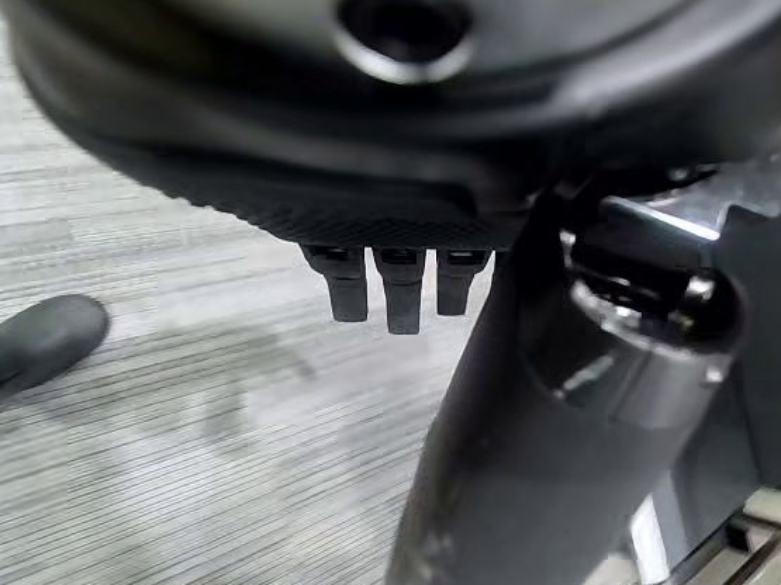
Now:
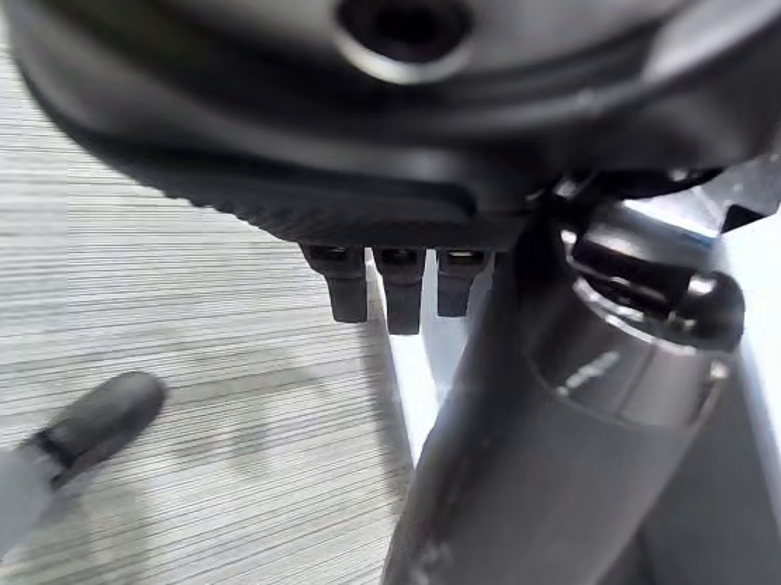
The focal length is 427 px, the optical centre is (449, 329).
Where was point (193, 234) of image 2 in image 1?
hidden
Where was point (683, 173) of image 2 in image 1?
on the gripper
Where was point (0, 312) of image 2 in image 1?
hidden
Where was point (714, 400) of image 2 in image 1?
on the gripper
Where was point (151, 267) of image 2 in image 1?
hidden
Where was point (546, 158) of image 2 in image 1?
on the gripper
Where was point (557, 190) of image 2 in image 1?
on the gripper
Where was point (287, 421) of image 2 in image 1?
hidden
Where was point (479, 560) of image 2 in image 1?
on the gripper
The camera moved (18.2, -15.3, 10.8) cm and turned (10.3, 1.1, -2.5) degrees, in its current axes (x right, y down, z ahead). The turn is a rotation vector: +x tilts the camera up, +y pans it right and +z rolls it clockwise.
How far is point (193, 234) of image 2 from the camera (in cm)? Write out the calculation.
In image 1: hidden, so can't triangulate
Estimated depth ≈ 58.2 cm
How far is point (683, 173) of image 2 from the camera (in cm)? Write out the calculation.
In image 1: it moves with the camera, so can't triangulate
Estimated depth ≈ 6.1 cm
